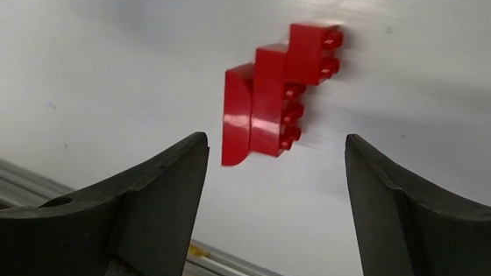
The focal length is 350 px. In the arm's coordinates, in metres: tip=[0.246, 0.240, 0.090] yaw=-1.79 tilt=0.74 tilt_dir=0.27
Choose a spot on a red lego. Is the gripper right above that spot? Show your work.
Red lego: at (312, 62)
Spot straight below the gripper: (327, 102)
Offset right in the image ≈ 0.001 m
Offset up in the image ≈ 0.029 m
Image right, in the arm's axes = (cos(yaw), sin(yaw)) = (cos(-1.79), sin(-1.79)) = (-0.217, -0.976)
Image up, in the arm's axes = (-sin(yaw), cos(yaw)) = (0.976, -0.217)
Move = offset right × image right + offset up × image up = 0.001 × (-0.217, -0.976) + 0.029 × (0.976, -0.217) = (0.028, -0.007) m
New position = tip + move = (0.246, 0.240) + (0.028, -0.007) = (0.274, 0.233) m
Length of the move = √(0.028² + (-0.007)²) = 0.029 m
Lined up (within 0.02 m)? 0.029 ≥ 0.02, so no
